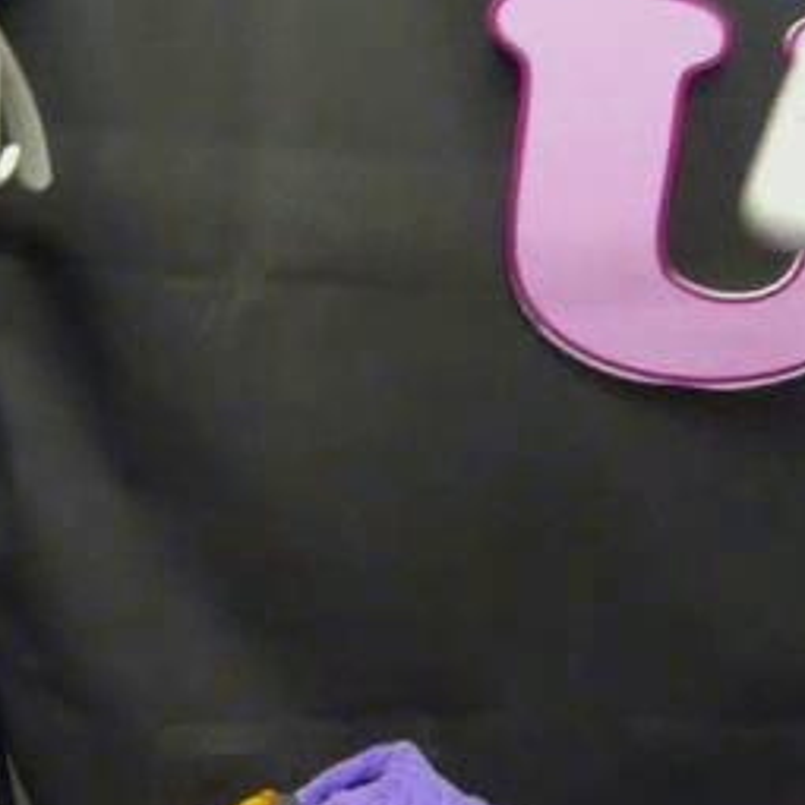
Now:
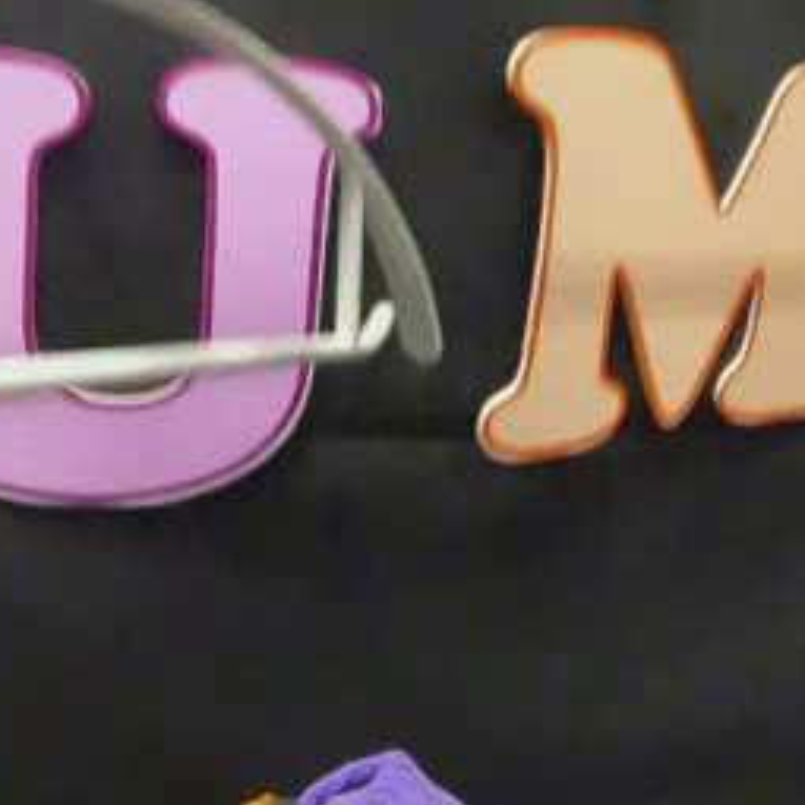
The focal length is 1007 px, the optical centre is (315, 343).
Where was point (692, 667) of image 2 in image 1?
out of view
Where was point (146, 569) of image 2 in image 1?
[716, 450]
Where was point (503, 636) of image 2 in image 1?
out of view
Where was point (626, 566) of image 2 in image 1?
out of view
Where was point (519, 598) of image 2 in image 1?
out of view
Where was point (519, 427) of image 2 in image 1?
out of view
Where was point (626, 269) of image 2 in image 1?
out of view
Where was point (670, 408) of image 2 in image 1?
out of view
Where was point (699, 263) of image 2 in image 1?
out of view
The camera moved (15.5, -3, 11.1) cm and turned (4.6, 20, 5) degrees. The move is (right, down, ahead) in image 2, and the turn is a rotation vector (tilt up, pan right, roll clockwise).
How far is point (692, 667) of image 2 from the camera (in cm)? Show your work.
In image 1: out of view, so can't triangulate
Depth ≈ 65.2 cm
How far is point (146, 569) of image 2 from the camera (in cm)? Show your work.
In image 1: (716, 450)
Lens distortion: too large to triangulate
Depth ≈ 57.0 cm
